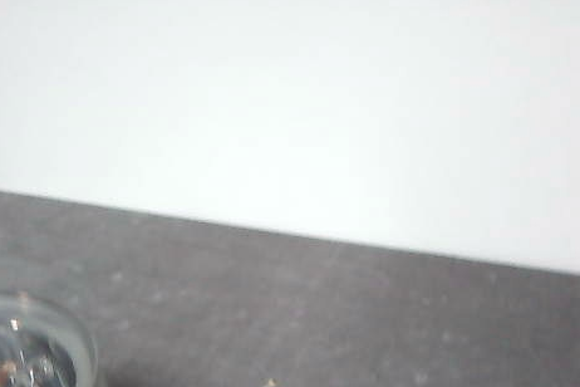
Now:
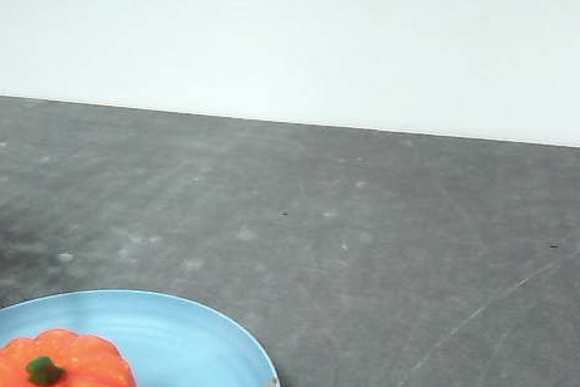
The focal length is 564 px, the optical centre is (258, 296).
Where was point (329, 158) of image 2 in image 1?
[415, 299]
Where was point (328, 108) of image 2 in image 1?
[412, 234]
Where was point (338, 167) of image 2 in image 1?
[424, 312]
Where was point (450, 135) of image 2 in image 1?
[533, 264]
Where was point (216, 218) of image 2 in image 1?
[315, 381]
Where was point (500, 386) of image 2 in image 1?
out of view
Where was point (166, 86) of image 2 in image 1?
[258, 207]
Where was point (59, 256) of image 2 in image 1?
out of view
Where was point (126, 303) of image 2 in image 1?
out of view
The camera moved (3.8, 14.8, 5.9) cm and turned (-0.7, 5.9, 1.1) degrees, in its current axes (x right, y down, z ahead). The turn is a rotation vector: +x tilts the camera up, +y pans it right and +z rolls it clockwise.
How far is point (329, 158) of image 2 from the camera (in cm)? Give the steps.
In image 1: (415, 299)
Lens distortion: small
Without the rotation = (415, 299) rotated by (0.7, -5.9, -1.1) degrees = (354, 290)
Disparity in y = 290 - 158 = 132 px
Pixels from centre = 290 - 296 = -6 px
Depth = (focal length * move down - pixels from centre * move ahead) / disparity = (564 * 14.8 - (-6) * 5.9) / 132 = (8347.2 - (-35.4)) / 132 = 8382.6 / 132 = 63.5 cm
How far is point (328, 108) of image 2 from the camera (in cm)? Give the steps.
In image 1: (412, 234)
Lens distortion: small
Without the rotation = (412, 234) rotated by (0.7, -5.9, -1.1) degrees = (350, 226)
Disparity in y = 226 - 108 = 118 px
Pixels from centre = 226 - 296 = -70 px
Depth = (focal length * move down - pixels from centre * move ahead) / disparity = (564 * 14.8 - (-70) * 5.9) / 118 = (8347.2 - (-413)) / 118 = 8760.2 / 118 = 74.2 cm
